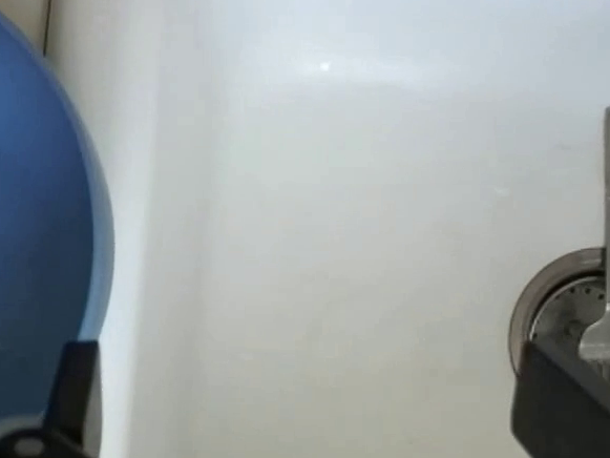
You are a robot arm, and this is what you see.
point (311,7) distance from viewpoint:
48.0 centimeters
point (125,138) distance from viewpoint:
28.4 centimeters
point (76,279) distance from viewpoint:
26.4 centimeters
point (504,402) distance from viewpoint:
50.5 centimeters
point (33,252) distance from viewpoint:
27.2 centimeters
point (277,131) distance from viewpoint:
48.8 centimeters
